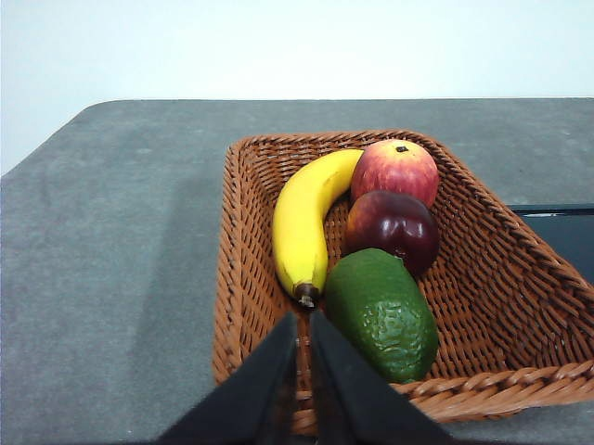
Input: Judged from the camera's view, is the sentence 'the red-orange apple is not on the gripper's left' false or true?
Output: True
Input: To protect a centred gripper from the red-orange apple, on which side should a bumper pad go, right or left?
Output: Right
Input: Scanning the image from left to right, is the dark purple fruit @ (395, 229) passed before the banana?
Output: No
Input: If grasping right here misses the dark purple fruit @ (395, 229), should the retry be further to the right or left in the camera view?
Output: Right
